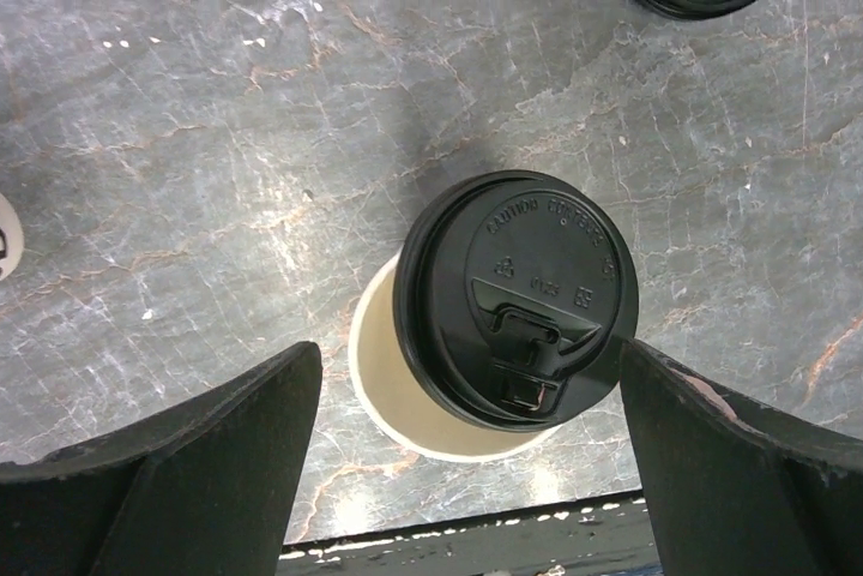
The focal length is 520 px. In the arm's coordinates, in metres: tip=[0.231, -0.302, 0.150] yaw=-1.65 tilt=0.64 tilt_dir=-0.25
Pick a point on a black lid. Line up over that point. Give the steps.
Black lid: pixel (517, 293)
Where the gripper would land: (463, 342)
Error right in the picture ≈ 0.018 m
Error up in the picture ≈ 0.012 m
Picture right, in the arm's axes = (cos(yaw), sin(yaw)) = (cos(-1.65), sin(-1.65)) = (-0.079, -0.997)
Picture up, in the arm's axes = (-sin(yaw), cos(yaw)) = (0.997, -0.079)
Move = error right * picture right + error up * picture up = 0.018 * (-0.079, -0.997) + 0.012 * (0.997, -0.079) = (0.011, -0.019) m
Target = tip + move = (0.231, -0.302) + (0.011, -0.019) = (0.242, -0.321) m
Distance to move = sqrt(0.011^2 + (-0.019)^2) = 0.022 m
Lined up before the move (within 0.02 m)? 0.022 >= 0.02, so no
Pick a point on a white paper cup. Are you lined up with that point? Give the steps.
White paper cup: pixel (411, 419)
Where the gripper would land: (463, 342)
Error right in the picture ≈ -0.017 m
Error up in the picture ≈ -0.037 m
Picture right, in the arm's axes = (cos(yaw), sin(yaw)) = (cos(-1.65), sin(-1.65)) = (-0.079, -0.997)
Picture up, in the arm's axes = (-sin(yaw), cos(yaw)) = (0.997, -0.079)
Move = error right * picture right + error up * picture up = -0.017 * (-0.079, -0.997) + (-0.037) * (0.997, -0.079) = (-0.036, 0.020) m
Target = tip + move = (0.231, -0.302) + (-0.036, 0.020) = (0.195, -0.282) m
Distance to move = sqrt((-0.036)^2 + 0.020^2) = 0.041 m
Lined up (within 0.02 m)? 0.041 >= 0.02, so no
